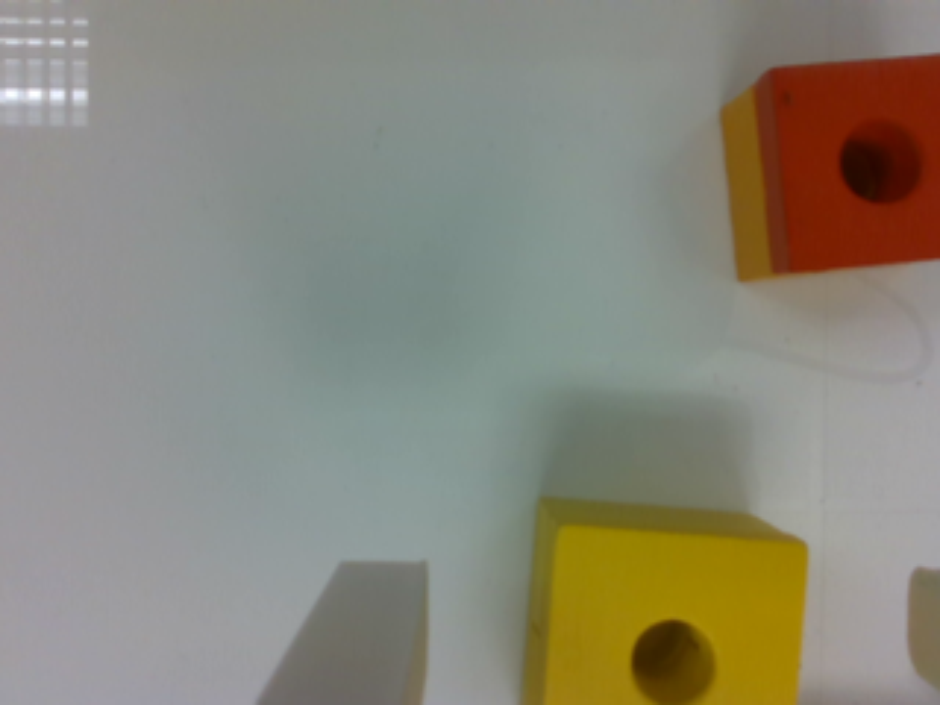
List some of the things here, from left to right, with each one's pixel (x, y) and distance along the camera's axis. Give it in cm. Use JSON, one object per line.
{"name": "yellow block", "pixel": [630, 603], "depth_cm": 17.4}
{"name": "yellow block", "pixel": [747, 195], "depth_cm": 19.1}
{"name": "red block", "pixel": [850, 151], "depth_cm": 19.0}

